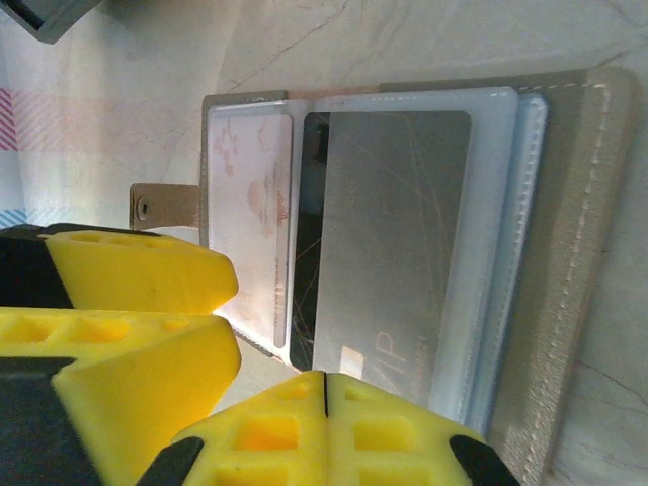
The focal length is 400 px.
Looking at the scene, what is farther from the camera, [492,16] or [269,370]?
[269,370]

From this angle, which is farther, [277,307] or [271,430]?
[277,307]

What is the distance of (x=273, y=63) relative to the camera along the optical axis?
14.8cm

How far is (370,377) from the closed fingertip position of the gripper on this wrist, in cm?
3.1

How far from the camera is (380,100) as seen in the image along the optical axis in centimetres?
10.9

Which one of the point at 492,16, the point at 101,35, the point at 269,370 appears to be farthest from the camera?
the point at 101,35

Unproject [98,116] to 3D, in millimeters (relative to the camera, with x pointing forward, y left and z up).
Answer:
(291, 163, 94)

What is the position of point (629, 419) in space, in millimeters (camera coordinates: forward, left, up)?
(83, -65, -37)

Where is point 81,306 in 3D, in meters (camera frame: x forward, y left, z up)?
(0.136, 0.082, -0.021)

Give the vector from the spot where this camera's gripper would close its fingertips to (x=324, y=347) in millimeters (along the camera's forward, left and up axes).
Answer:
(40, 0, 1)

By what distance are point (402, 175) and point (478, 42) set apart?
0.04 metres

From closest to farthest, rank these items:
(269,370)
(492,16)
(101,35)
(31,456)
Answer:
(31,456)
(492,16)
(269,370)
(101,35)

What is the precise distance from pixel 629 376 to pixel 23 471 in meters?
0.12

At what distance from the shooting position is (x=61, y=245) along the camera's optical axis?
13.0 cm

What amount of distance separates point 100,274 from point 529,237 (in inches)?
5.18

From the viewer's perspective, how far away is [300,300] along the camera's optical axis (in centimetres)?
13.9

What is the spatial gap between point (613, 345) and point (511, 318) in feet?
0.07

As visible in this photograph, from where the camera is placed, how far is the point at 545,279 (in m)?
0.09

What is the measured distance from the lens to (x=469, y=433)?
0.06m

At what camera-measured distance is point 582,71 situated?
0.08 meters

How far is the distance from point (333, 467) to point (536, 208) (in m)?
0.07

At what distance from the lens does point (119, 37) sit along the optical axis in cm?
24.6

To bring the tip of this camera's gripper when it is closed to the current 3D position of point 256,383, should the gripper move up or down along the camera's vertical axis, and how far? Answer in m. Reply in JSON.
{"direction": "down", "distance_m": 0.029}

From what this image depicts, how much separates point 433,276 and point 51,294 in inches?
4.89

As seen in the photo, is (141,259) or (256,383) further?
(256,383)

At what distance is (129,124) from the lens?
0.25 m

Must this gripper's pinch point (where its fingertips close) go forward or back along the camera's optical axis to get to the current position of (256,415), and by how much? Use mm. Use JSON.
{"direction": "back", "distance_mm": 22}
